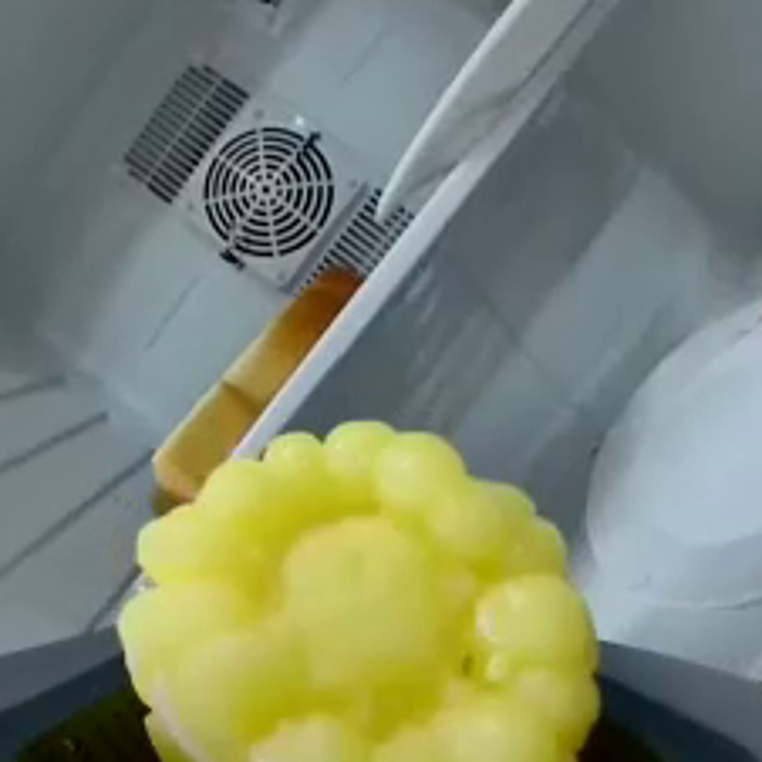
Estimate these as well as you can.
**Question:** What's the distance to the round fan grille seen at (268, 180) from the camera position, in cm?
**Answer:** Depth: 28.4cm.

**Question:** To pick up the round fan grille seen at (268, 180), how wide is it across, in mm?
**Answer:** Roughly 78mm.

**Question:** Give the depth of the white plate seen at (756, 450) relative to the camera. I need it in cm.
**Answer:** Maybe 15.8cm.

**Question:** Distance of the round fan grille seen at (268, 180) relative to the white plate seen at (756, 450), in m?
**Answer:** Approximately 0.275m.

